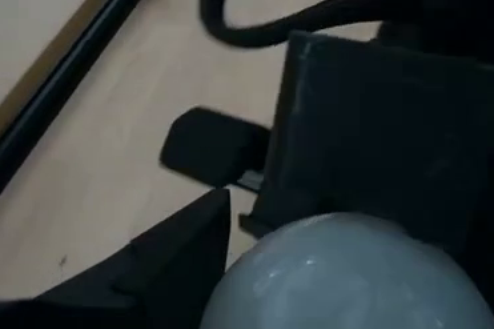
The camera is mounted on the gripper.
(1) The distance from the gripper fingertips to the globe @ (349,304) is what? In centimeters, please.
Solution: 4.4 cm
